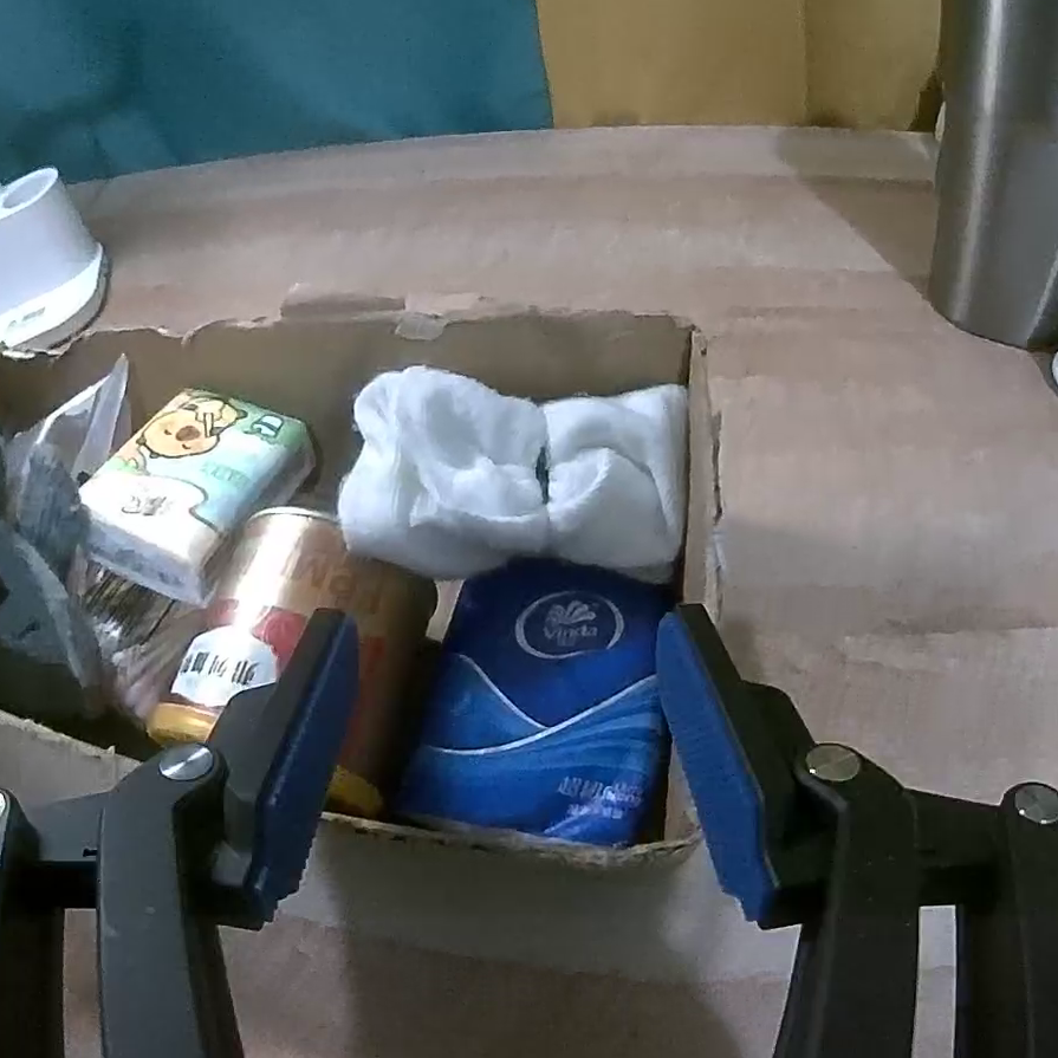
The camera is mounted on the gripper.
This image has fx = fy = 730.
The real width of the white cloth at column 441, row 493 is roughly 4.5 cm.
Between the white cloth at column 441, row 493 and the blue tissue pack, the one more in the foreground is the blue tissue pack.
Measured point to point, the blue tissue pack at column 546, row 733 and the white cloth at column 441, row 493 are 6.0 cm apart.
